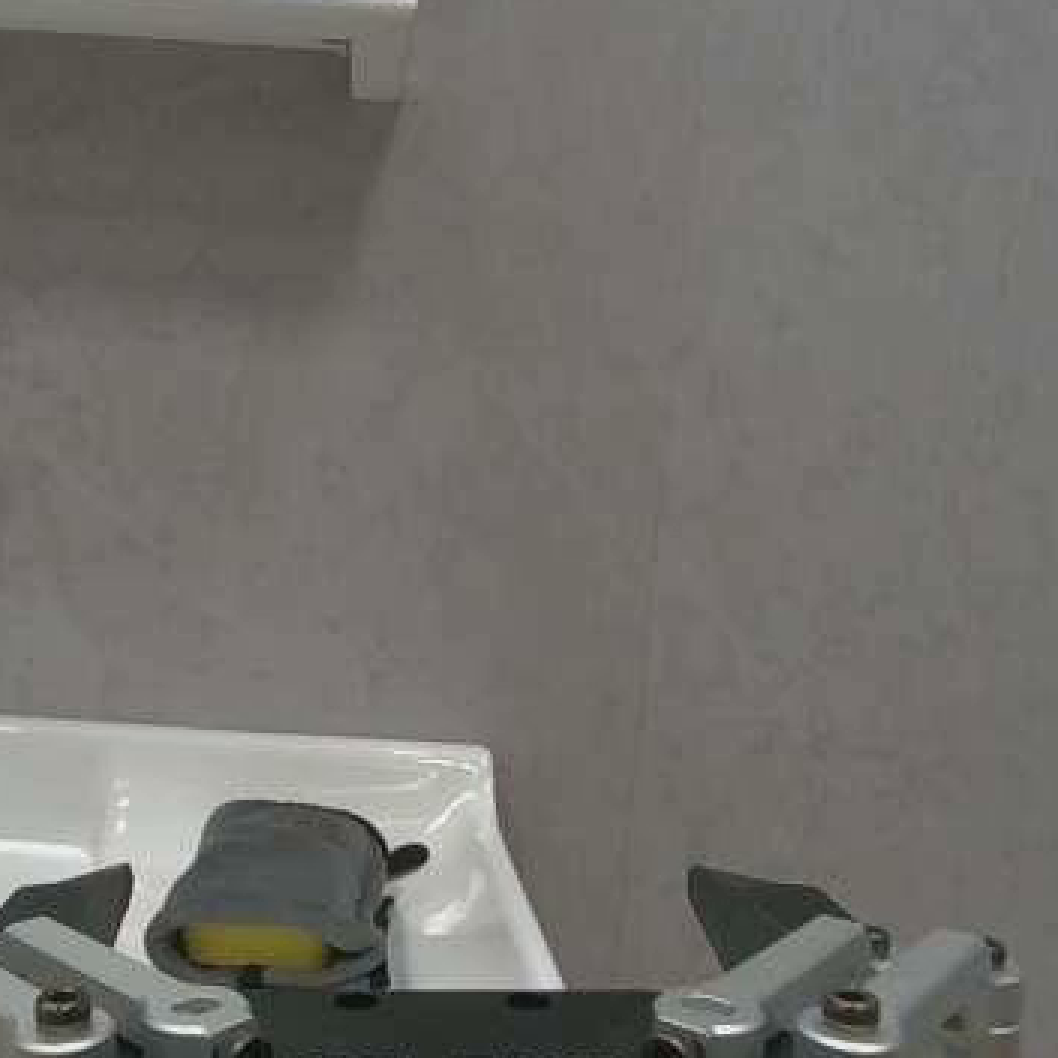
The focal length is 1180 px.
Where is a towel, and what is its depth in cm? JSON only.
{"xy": [275, 870], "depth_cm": 53.0}
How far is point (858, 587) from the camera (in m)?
0.69
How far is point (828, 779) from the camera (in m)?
0.70
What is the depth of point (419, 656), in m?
0.69
